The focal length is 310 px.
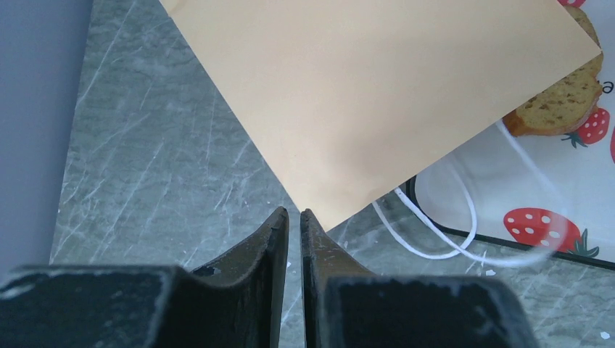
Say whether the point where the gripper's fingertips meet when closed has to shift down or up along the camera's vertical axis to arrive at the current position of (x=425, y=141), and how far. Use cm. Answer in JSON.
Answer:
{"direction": "up", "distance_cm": 4.0}

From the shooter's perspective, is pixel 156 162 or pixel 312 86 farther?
pixel 156 162

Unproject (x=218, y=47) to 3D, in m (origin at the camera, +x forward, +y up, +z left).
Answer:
(0.244, 0.101, 0.069)

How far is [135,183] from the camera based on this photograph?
14.96 inches

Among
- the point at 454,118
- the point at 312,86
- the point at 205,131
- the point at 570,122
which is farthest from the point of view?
the point at 205,131

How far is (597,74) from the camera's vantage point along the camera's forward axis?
288mm

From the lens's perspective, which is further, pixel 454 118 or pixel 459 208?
pixel 459 208

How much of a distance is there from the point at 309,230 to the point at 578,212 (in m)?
0.316

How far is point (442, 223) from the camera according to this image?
30.8cm

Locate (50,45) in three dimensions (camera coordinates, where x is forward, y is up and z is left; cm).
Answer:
(37.0, 15.6, 30.6)

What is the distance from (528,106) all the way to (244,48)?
9.98 inches

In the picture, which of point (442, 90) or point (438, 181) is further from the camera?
point (438, 181)

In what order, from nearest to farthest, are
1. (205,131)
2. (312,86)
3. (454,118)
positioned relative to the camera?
1. (454,118)
2. (312,86)
3. (205,131)

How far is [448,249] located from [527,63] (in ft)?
0.635

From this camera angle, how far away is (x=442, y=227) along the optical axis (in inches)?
12.14

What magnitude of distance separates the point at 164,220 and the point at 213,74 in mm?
208

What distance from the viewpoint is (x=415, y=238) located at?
32.2 centimetres

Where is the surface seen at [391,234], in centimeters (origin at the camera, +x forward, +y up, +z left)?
(32.6, -6.1, -8.9)

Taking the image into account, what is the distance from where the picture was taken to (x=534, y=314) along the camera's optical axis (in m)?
0.302

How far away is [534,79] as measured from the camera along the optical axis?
7.26 inches

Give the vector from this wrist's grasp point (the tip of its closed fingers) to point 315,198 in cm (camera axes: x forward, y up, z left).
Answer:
(7.5, 0.1, -1.2)

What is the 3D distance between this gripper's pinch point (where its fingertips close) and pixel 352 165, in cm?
8.0

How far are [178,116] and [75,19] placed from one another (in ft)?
0.613

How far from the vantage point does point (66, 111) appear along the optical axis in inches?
15.50

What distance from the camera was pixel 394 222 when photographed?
0.326 metres

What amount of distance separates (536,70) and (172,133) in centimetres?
34.9

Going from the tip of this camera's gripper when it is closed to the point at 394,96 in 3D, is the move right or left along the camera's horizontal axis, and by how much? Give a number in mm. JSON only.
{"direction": "right", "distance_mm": 64}
